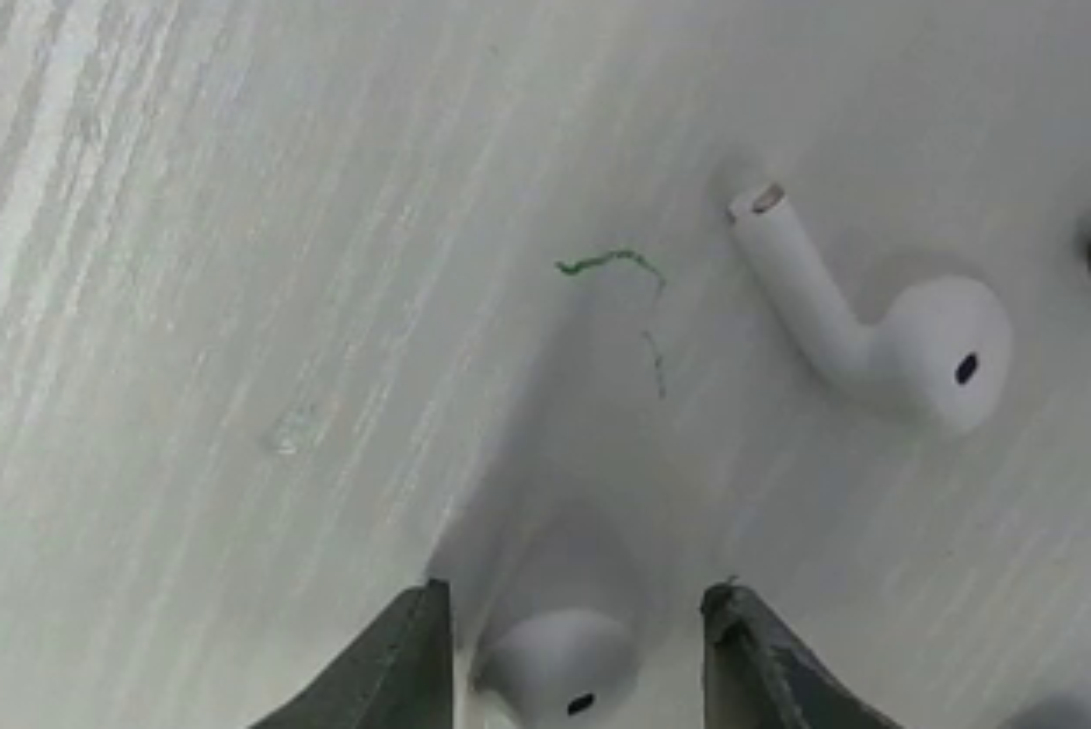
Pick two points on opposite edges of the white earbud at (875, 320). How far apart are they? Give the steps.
True size ≈ 2.8 cm
Edge pixels: (746, 258), (1003, 383)
Size in the image = √((1003 - 746)² + (383 - 258)²) = 286 px
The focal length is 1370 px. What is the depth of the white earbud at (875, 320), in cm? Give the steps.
Depth = focal length × true size / size in the image = 1370 × 2.8 / 286 = 13.4 cm
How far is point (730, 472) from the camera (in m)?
0.147
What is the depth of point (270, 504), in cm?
14.6
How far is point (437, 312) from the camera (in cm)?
13.9
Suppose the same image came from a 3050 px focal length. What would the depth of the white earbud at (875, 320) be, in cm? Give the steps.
Depth = focal length × true size / size in the image = 3050 × 2.8 / 286 = 29.9 cm
